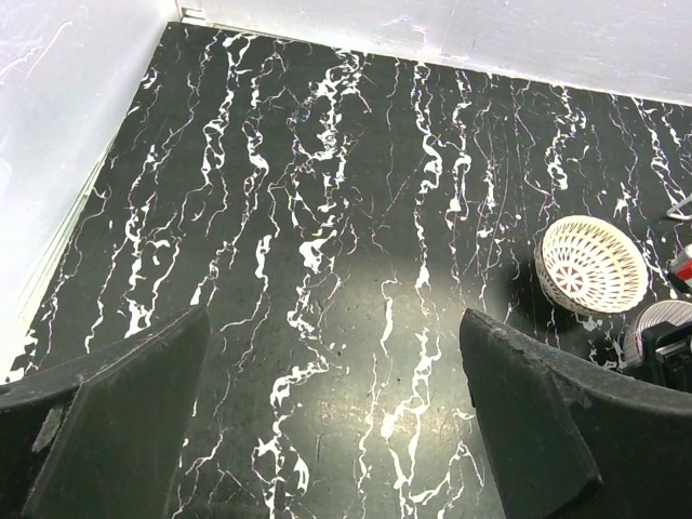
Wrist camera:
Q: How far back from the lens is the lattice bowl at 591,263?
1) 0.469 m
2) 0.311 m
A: 1)
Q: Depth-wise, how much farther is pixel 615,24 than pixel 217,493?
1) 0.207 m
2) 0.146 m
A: 1)
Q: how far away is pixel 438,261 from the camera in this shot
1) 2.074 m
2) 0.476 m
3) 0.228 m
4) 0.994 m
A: 2)
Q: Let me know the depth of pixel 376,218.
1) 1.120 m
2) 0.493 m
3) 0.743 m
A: 2)
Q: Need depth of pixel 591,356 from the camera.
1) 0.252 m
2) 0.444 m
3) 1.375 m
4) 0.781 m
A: 2)
